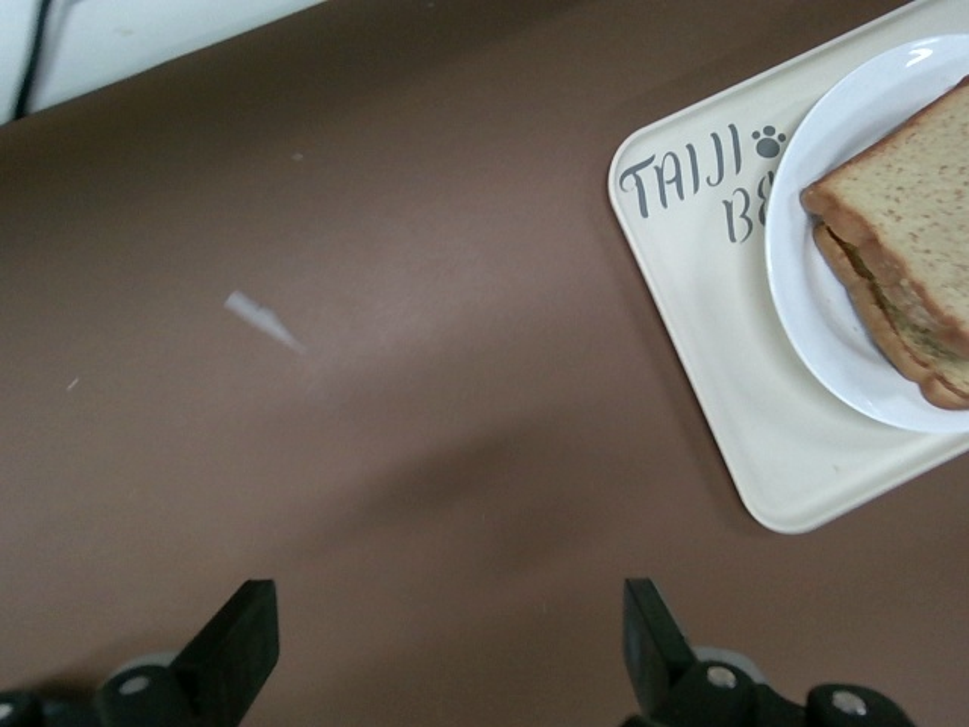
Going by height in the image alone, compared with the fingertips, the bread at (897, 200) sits higher.
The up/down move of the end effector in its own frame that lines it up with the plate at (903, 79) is 0.21 metres up.
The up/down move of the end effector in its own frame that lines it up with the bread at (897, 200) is 0.14 metres up.
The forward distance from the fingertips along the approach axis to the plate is 0.19 metres.
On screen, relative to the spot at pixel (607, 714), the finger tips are higher.
